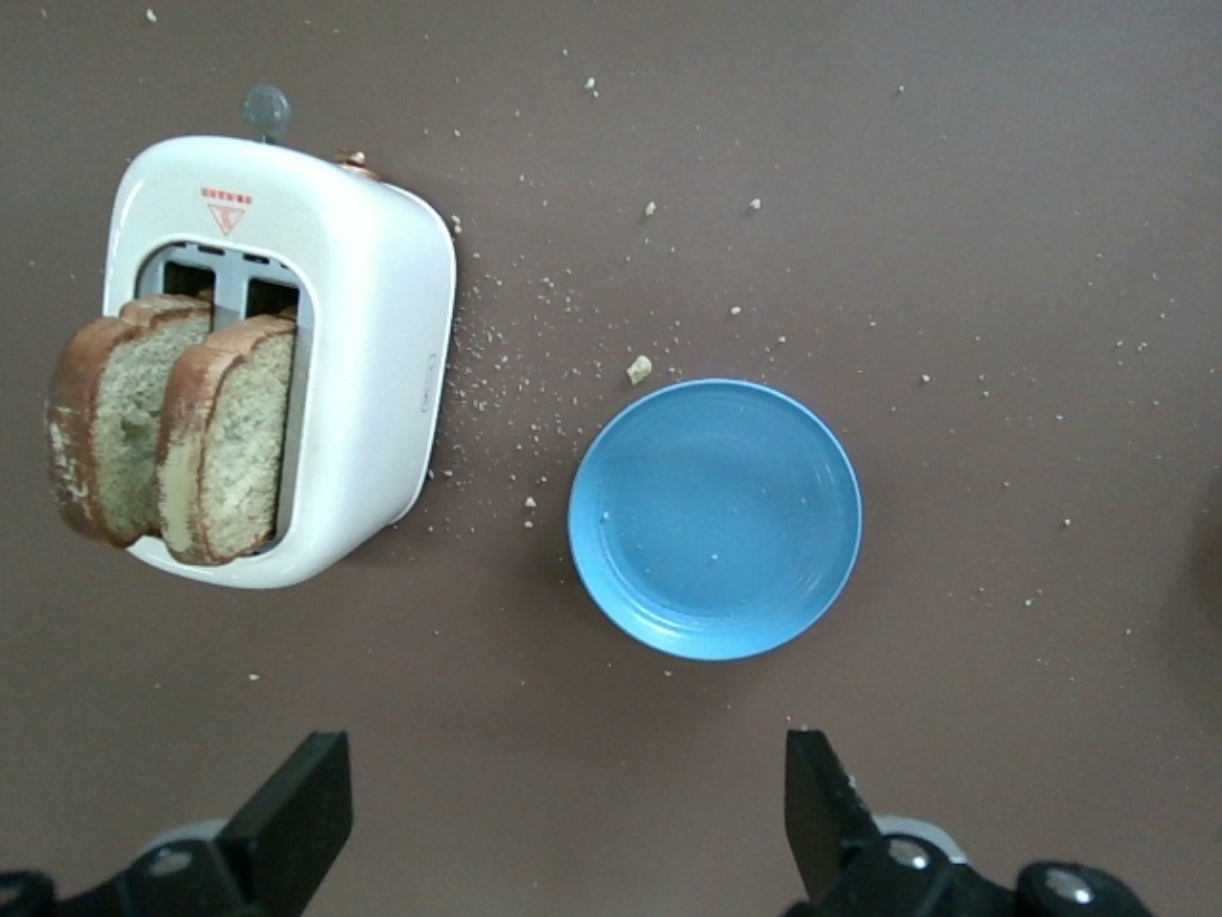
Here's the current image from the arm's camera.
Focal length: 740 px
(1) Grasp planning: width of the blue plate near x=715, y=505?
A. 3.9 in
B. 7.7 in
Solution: B
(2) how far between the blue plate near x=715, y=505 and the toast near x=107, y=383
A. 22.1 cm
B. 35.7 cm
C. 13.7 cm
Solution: B
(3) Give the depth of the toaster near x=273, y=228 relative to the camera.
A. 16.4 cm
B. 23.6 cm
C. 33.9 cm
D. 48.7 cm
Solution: C
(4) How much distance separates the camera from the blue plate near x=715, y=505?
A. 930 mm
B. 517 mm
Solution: B
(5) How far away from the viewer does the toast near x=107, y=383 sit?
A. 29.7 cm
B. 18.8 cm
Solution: A
